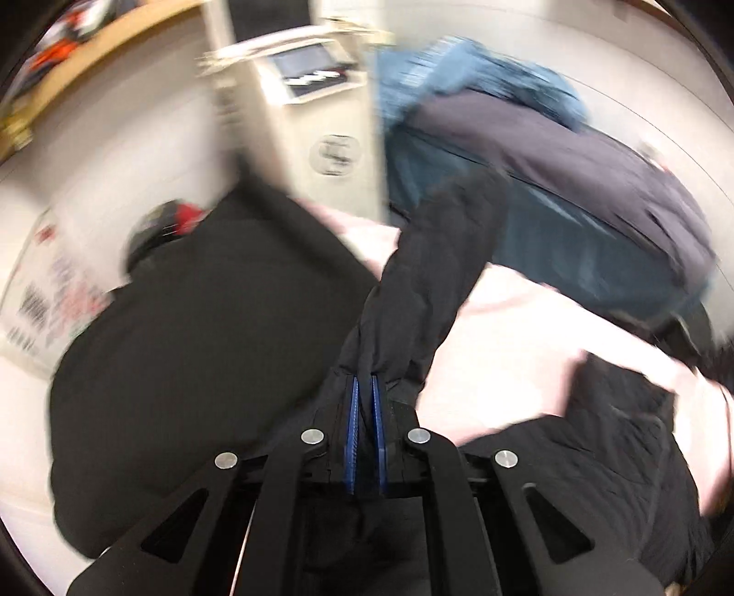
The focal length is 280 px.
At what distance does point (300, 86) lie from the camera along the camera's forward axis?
55.7 centimetres

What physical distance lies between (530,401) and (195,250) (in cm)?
44.5

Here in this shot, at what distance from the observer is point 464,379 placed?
31.3cm

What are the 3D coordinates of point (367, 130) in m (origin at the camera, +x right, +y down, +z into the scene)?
(0.003, -0.571, 0.772)

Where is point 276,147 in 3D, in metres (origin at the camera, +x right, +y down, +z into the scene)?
(-0.249, -0.448, 0.661)

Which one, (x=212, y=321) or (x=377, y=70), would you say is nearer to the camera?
(x=212, y=321)

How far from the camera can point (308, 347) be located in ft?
0.789

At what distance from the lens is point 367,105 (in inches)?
27.40

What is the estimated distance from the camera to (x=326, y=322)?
253 millimetres

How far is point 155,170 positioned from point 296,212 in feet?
3.516

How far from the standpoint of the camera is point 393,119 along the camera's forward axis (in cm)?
85.7

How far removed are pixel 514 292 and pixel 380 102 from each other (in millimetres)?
883

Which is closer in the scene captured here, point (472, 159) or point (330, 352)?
point (330, 352)

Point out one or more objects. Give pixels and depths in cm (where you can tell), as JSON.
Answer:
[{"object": "black quilted jacket", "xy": [206, 329], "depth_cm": 23.5}, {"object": "beige kiosk", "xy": [321, 106], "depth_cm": 62.4}, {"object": "sleeve", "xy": [436, 257]}]

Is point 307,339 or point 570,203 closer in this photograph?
point 307,339

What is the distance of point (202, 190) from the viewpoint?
1.041 meters

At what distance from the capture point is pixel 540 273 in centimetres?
84.6

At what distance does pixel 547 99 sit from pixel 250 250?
1.234 metres
